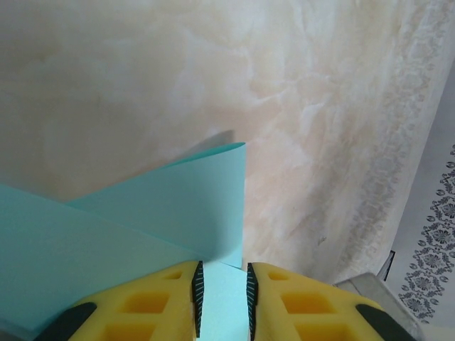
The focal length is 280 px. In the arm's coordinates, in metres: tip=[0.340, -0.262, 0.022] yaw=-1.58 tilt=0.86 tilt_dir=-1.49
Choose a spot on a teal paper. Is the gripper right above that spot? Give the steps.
Teal paper: at (185, 202)
Going straight down, the gripper lands at: (207, 263)
Offset right in the image ≈ -0.008 m
Offset up in the image ≈ 0.028 m
Image right, in the arm's axes = (cos(yaw), sin(yaw)) = (cos(-1.58), sin(-1.58)) = (-0.009, -1.000)
Image up, in the arm's axes = (-sin(yaw), cos(yaw)) = (1.000, -0.009)
Move = offset right × image right + offset up × image up = -0.008 × (-0.009, -1.000) + 0.028 × (1.000, -0.009) = (0.028, 0.008) m
New position = tip + move = (0.340, -0.262) + (0.028, 0.008) = (0.368, -0.254) m
Length of the move = √(0.028² + 0.008²) = 0.029 m
Lined up (within 0.02 m)? 0.029 ≥ 0.02, so no
